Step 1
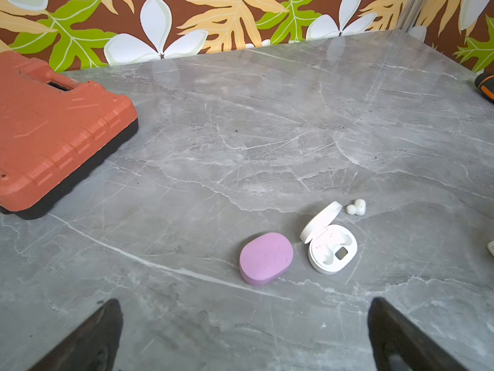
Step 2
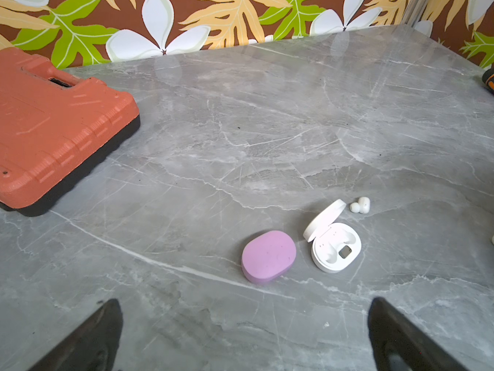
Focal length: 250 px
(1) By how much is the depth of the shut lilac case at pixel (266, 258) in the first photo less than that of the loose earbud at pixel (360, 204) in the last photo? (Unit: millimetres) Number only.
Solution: 60
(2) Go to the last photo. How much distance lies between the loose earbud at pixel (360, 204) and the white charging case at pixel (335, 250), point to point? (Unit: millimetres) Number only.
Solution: 77
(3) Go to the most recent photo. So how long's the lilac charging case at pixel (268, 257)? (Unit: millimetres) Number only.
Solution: 61
